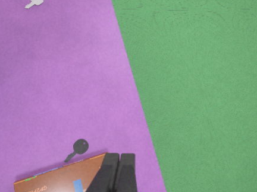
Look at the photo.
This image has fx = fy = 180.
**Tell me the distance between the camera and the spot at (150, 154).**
1.3 feet

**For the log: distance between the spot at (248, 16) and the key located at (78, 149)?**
7.3 feet

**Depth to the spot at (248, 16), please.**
6.0 feet

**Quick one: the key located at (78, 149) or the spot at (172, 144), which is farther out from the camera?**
the spot at (172, 144)

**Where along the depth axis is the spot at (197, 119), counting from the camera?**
4.3 feet

